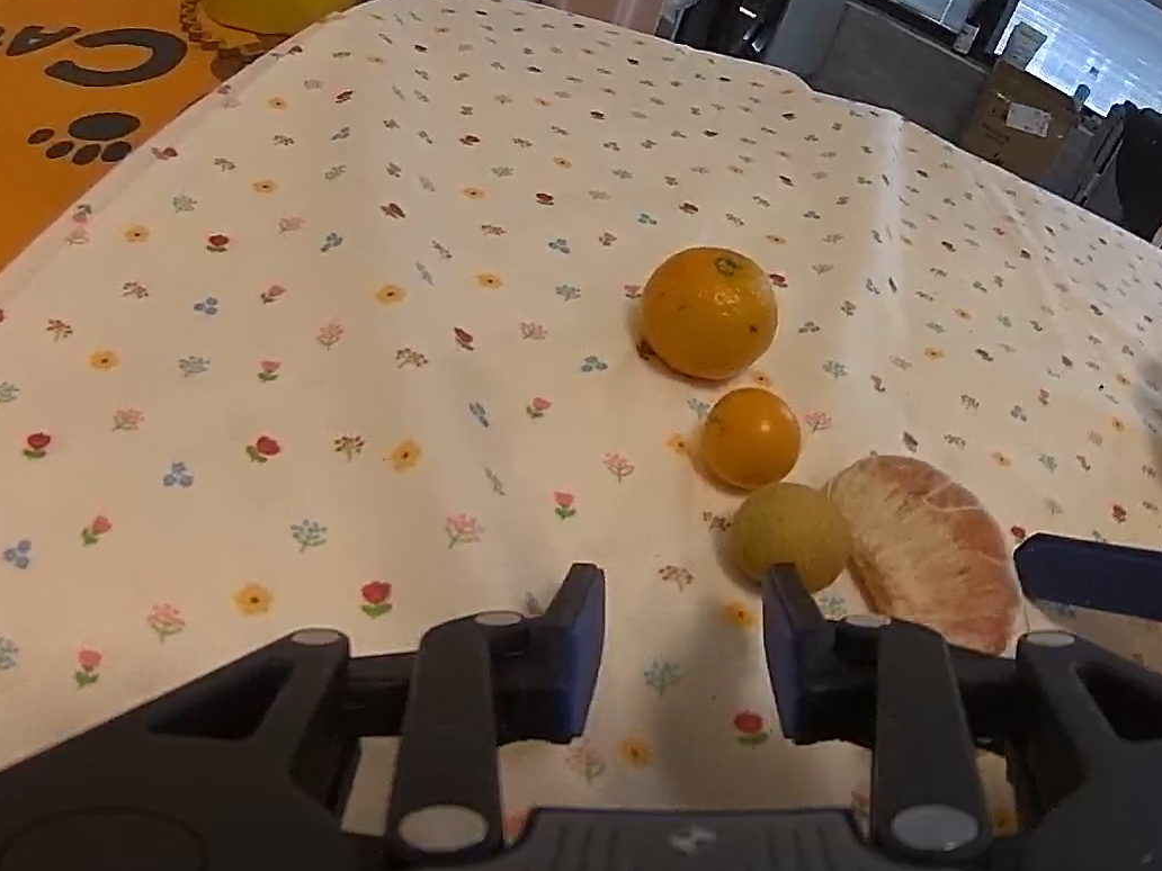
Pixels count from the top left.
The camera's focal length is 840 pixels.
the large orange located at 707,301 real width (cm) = 3.8
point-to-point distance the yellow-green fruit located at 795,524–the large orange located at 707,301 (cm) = 7.2
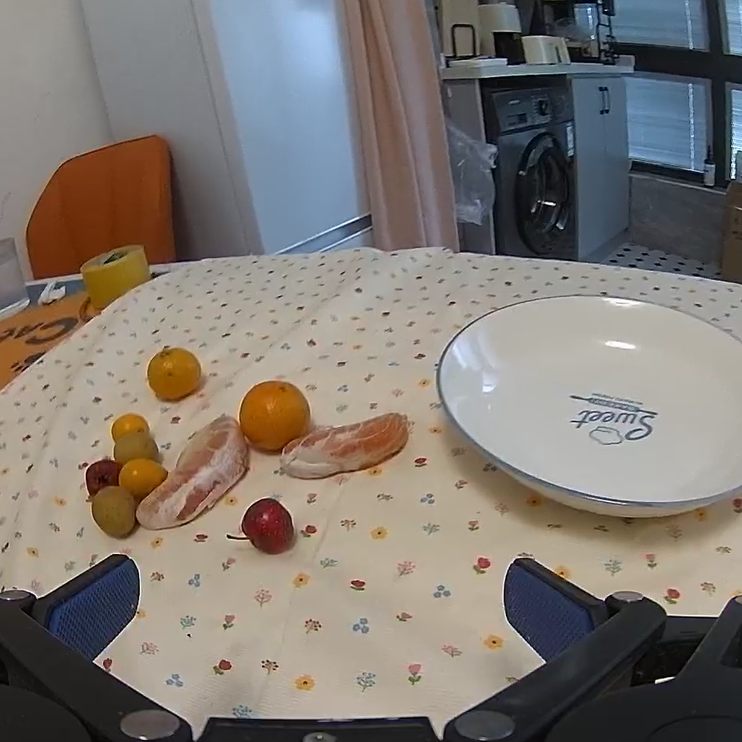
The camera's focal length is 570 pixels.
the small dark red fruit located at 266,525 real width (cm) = 2.6
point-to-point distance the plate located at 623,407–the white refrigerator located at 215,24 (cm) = 99.0
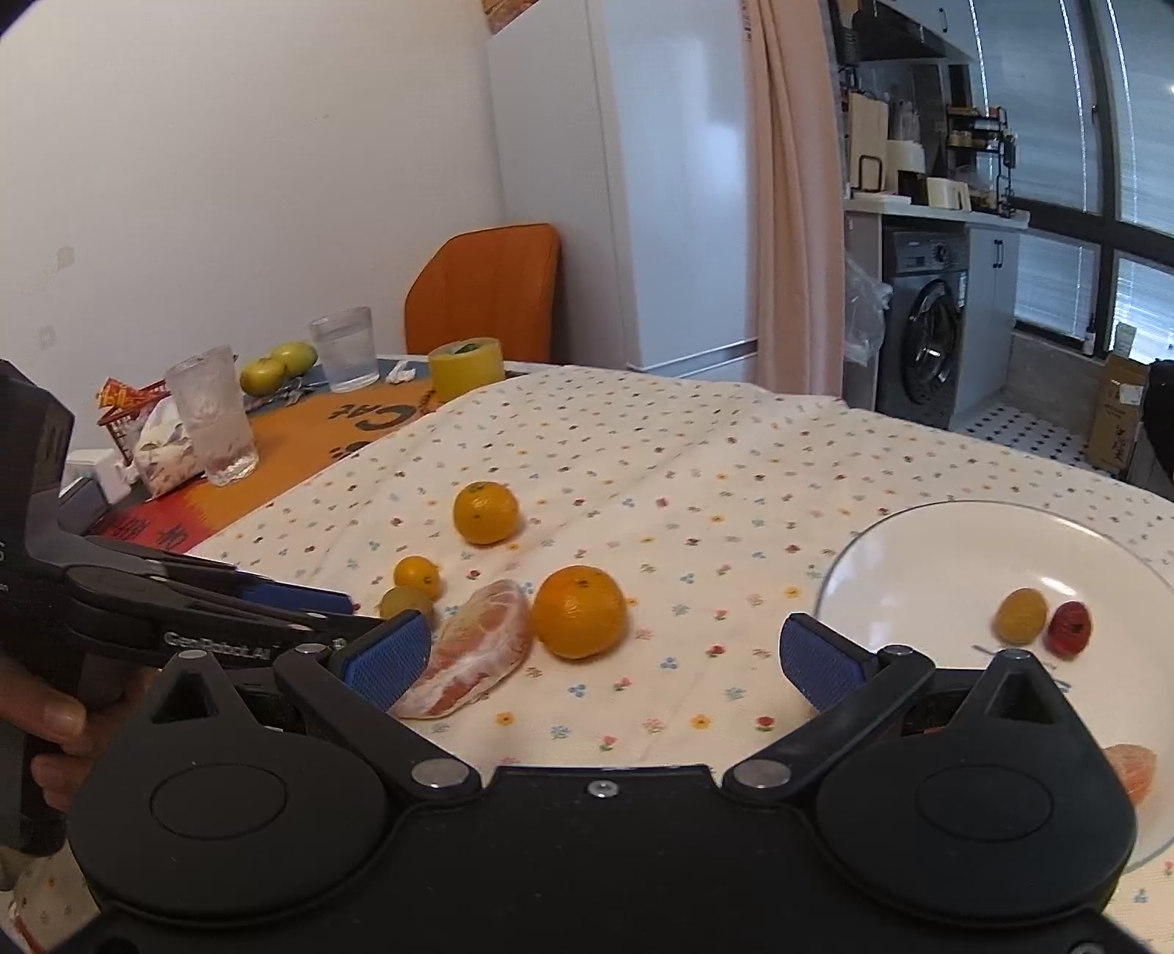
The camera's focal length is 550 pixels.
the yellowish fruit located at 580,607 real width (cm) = 4.2
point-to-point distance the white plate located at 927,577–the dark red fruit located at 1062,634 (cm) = 7.8
